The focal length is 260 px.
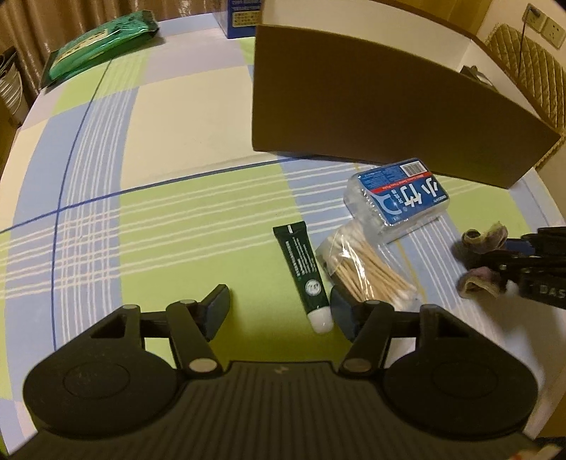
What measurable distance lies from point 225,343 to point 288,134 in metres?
0.165

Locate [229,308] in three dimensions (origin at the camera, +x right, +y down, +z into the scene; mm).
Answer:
(-34, 54, 165)

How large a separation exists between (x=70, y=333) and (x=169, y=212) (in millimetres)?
127

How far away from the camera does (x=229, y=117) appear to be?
248 mm

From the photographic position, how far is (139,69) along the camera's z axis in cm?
28.6

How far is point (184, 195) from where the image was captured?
20.3 centimetres

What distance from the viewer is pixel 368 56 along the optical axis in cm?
13.8

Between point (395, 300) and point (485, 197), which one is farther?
point (485, 197)

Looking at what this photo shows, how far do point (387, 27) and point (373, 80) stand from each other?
0.849 ft

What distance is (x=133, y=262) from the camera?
0.172 metres

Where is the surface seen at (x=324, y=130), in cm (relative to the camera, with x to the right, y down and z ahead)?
(3.5, -7.7, 20.2)

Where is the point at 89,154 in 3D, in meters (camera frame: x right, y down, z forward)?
(-0.197, -0.073, 0.212)

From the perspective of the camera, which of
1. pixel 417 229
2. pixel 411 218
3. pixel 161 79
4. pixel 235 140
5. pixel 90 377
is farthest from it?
pixel 161 79

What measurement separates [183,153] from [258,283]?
0.136 m

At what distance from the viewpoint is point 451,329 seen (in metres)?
0.074

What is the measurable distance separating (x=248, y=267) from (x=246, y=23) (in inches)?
14.83

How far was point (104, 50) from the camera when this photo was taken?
279 mm

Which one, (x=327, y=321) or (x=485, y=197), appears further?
(x=485, y=197)

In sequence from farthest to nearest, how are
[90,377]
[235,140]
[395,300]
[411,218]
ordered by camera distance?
[235,140] > [411,218] > [395,300] > [90,377]

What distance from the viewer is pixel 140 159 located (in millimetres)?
215

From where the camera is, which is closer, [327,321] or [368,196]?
[327,321]

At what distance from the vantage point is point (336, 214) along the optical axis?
209 mm

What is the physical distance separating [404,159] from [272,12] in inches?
10.98
